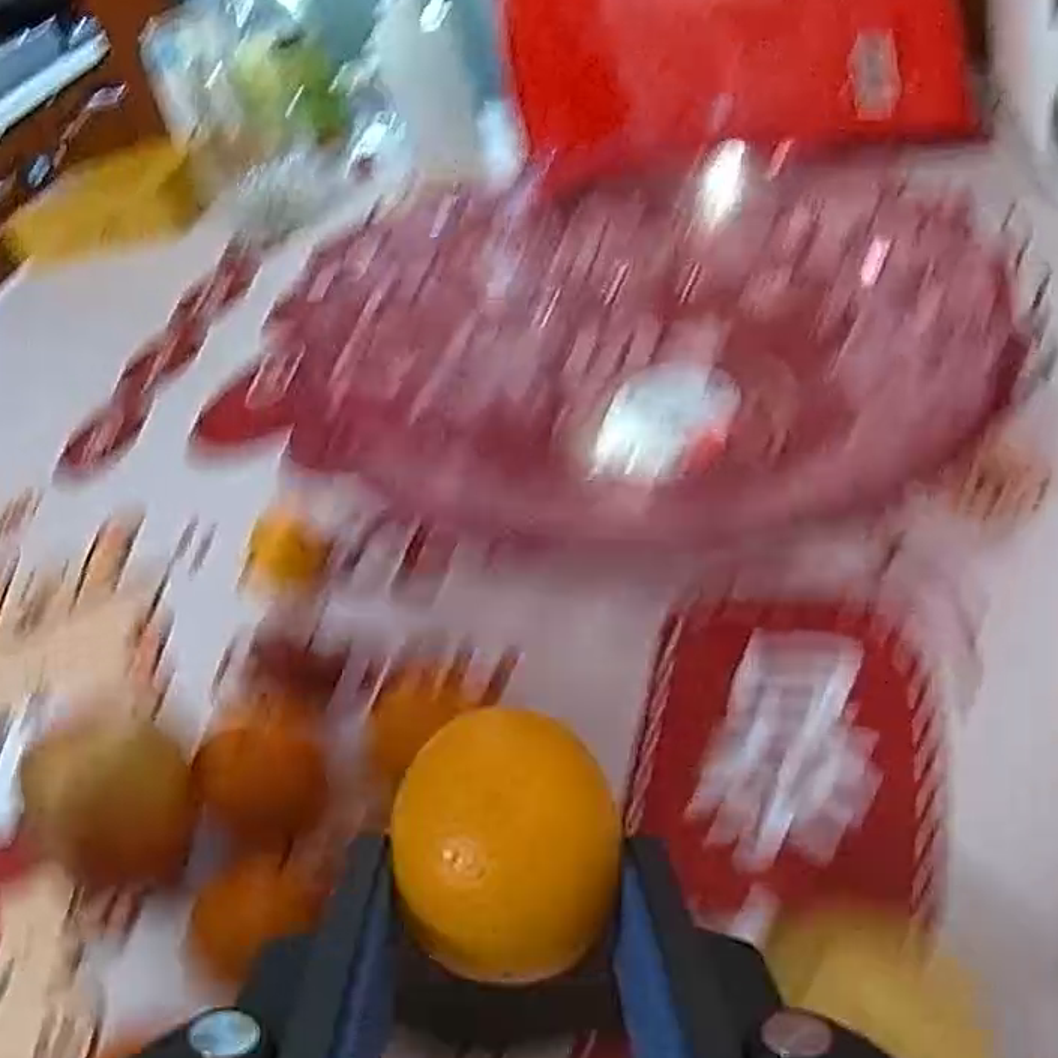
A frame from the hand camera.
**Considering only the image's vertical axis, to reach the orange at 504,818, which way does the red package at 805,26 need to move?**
Down.

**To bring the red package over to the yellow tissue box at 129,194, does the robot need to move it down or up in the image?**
Down.

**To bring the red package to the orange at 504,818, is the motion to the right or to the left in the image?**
Left.

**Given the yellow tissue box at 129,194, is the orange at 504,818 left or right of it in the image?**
Right.

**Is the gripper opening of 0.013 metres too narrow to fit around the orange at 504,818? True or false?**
True.

